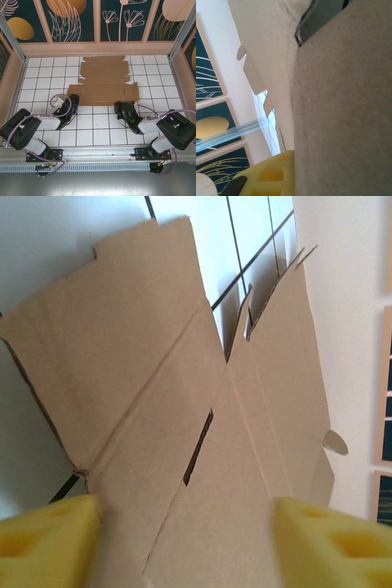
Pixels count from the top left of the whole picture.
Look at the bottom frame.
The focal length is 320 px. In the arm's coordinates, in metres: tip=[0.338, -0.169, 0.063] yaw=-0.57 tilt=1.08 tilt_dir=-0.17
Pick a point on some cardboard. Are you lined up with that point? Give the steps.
Cardboard: at (164, 384)
Spot straight below the gripper: (59, 477)
Gap right in the picture ≈ 0.067 m
Gap up in the picture ≈ 0.030 m
Picture right, in the arm's axes = (cos(yaw), sin(yaw)) = (cos(-0.57), sin(-0.57)) = (0.842, -0.540)
Picture up, in the arm's axes = (-sin(yaw), cos(yaw)) = (0.540, 0.842)
Move = gap right · picture right + gap up · picture up = 0.067 · (0.842, -0.540) + 0.030 · (0.540, 0.842) = (0.073, -0.011) m
Goal = tip + move = (0.338, -0.169) + (0.073, -0.011) = (0.411, -0.180) m
Distance to move = √(0.073² + (-0.011)²) = 0.074 m
Lined up (within 0.02 m)? 0.074 ≥ 0.02, so no
